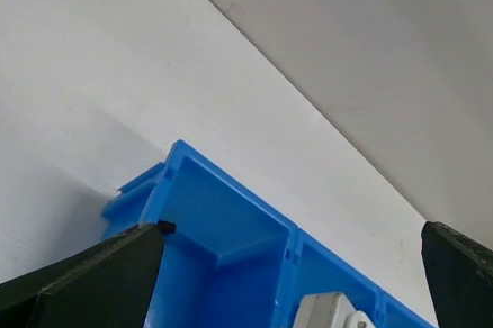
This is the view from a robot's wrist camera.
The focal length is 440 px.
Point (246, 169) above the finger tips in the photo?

yes

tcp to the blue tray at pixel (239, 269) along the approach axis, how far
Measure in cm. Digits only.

13.7

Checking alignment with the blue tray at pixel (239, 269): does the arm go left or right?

left

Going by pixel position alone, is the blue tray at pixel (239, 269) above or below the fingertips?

below

